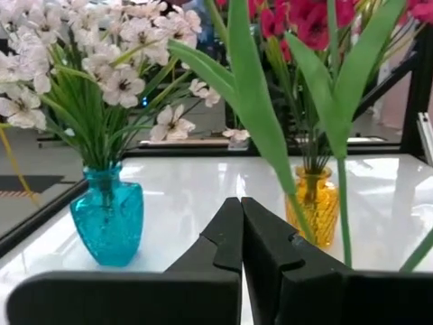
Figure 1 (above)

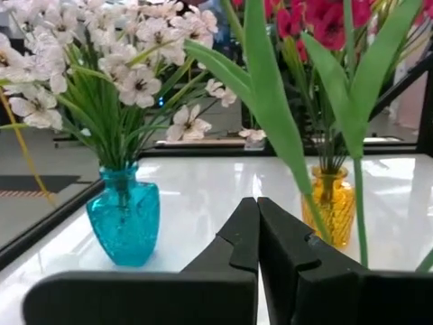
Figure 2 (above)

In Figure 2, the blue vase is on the left.
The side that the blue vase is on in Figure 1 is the left.
